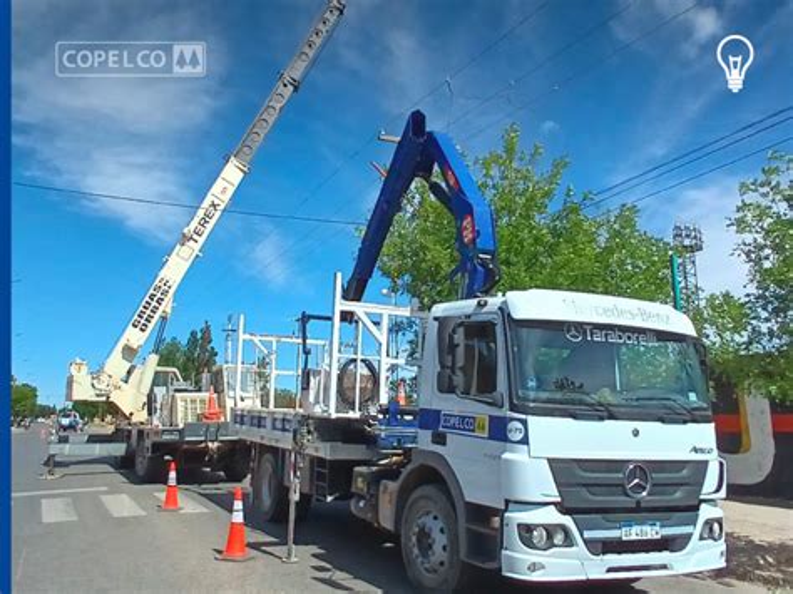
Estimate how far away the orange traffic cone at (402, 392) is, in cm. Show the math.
Opposite edges: (401, 379), (401, 406)
Real size: about 34.1 cm
Apparent size = 406 - 379 = 27 px
Focal length: about 800 px
Distance from the camera = focal length * real size / apparent size = 800 * 34.1 / 27 = 1010.4 cm
